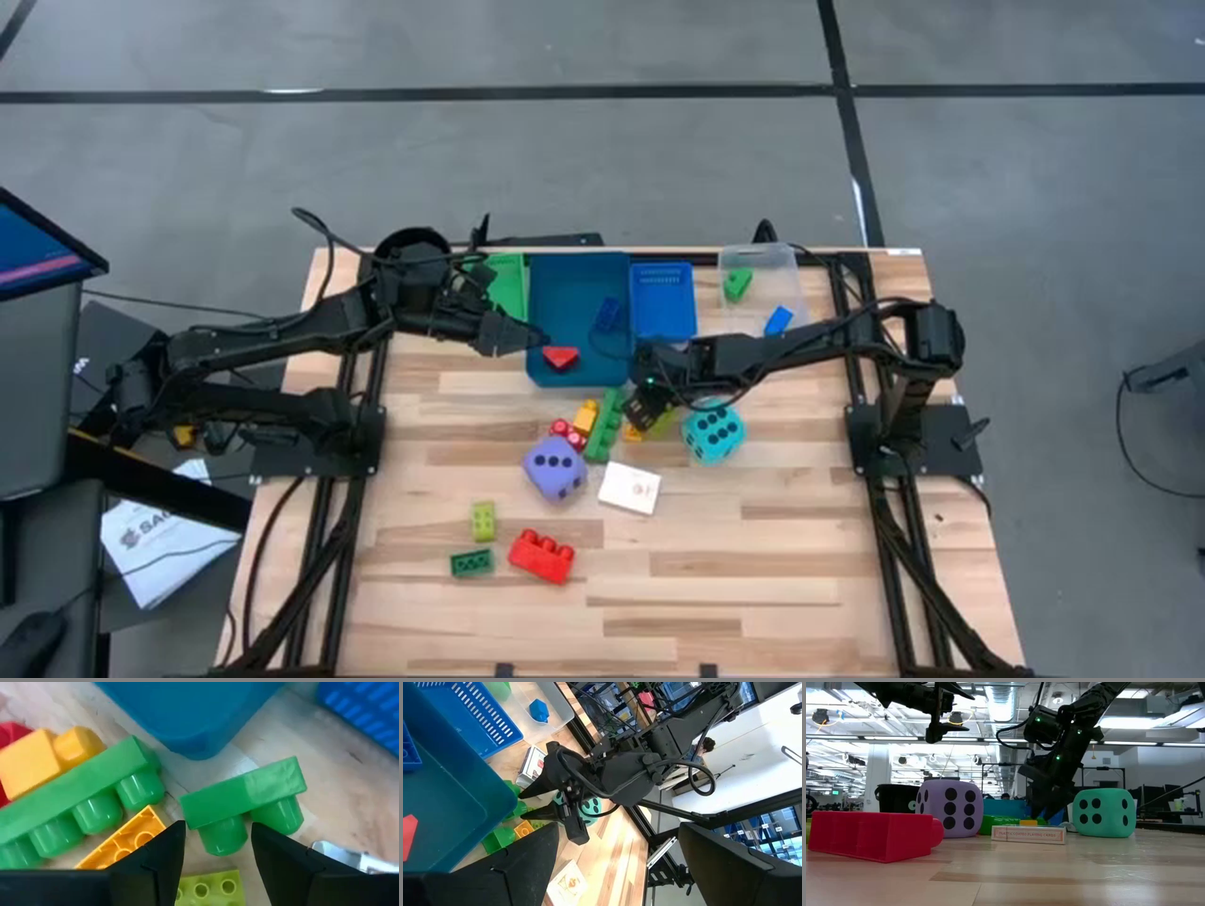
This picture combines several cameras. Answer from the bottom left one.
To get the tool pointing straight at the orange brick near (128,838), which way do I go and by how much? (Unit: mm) 53 millimeters left / 11 millimeters down
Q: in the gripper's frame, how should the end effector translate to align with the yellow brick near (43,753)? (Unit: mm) 105 millimeters left / 36 millimeters up
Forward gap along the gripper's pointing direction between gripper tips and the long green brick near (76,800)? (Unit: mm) 12 millimeters
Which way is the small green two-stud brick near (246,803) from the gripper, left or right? Right
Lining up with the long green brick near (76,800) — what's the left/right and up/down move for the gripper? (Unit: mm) 82 millimeters left / 12 millimeters up
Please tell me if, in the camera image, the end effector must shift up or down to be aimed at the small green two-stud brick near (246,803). Up
